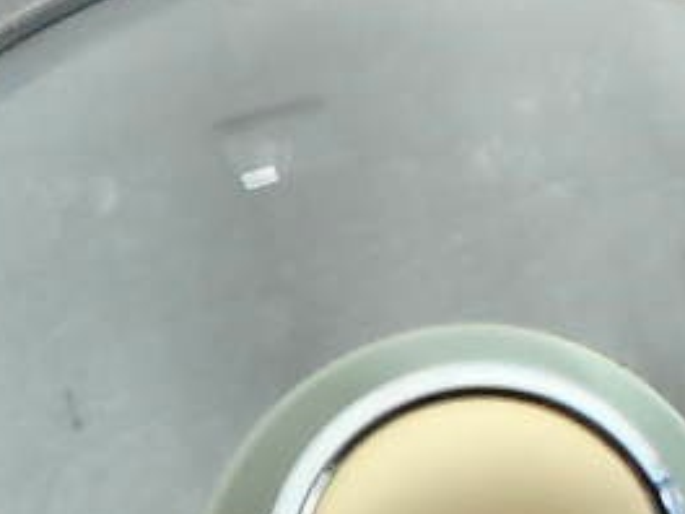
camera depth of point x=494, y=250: 46 cm
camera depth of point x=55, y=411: 46 cm
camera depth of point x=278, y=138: 48 cm
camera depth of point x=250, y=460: 14 cm
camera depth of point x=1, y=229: 49 cm
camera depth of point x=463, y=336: 13 cm
